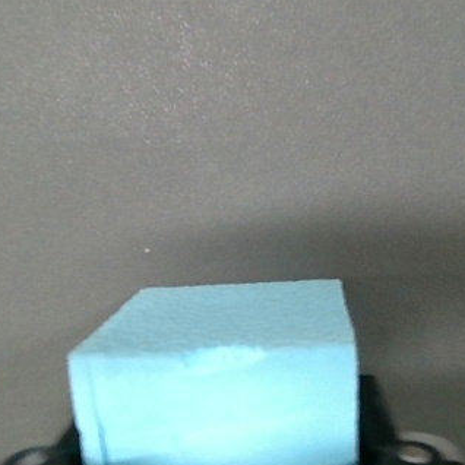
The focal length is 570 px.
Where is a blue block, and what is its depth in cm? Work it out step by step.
Location: (215, 392)
Opposite edges: (79, 428), (356, 416)
Span in pixels = √((356 − 79)² + (428 − 416)²) = 277 px
True span ≈ 5.5 cm
Distance = focal length × true span ÷ span in pixels = 570 × 5.5 ÷ 277 = 11.3 cm
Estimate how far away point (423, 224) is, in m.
0.17
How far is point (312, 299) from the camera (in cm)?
13.9
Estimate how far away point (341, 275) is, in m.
0.17
